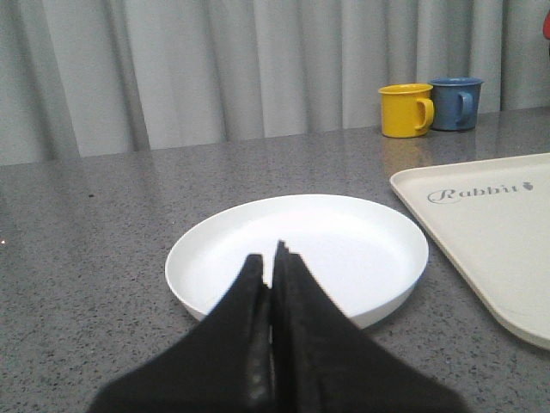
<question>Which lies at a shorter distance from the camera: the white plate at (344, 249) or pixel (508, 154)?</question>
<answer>the white plate at (344, 249)</answer>
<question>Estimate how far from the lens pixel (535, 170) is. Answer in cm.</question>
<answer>43.7 centimetres</answer>
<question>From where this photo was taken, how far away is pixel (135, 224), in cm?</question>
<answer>43.1 centimetres</answer>
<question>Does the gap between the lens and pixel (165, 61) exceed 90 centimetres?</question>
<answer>no</answer>
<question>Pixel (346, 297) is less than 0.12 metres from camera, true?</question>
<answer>no</answer>
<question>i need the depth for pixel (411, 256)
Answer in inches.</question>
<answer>11.8 inches</answer>
